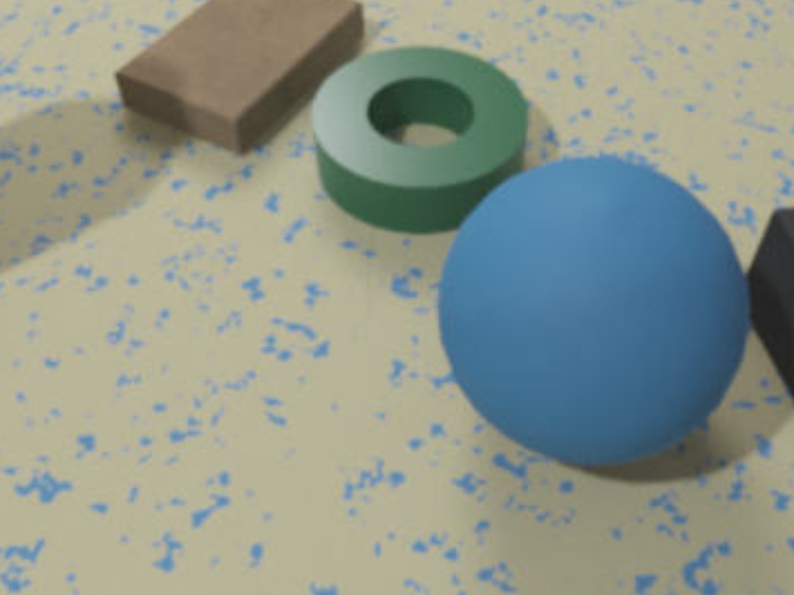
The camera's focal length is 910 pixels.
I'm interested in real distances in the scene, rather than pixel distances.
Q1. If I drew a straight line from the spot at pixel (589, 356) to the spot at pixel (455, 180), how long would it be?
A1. about 0.091 m

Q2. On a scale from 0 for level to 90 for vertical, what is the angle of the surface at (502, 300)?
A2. about 50 deg

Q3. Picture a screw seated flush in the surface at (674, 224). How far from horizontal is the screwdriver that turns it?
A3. about 67 deg

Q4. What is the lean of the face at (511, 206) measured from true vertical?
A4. about 53 deg

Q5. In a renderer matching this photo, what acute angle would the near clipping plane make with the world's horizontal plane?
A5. about 38 deg

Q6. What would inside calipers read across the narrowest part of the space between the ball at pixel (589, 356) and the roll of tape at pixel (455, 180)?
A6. about 0.028 m

